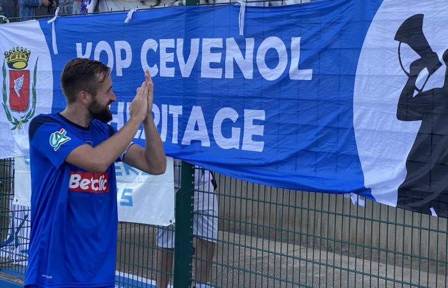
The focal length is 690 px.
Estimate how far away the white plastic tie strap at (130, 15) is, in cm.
548.8
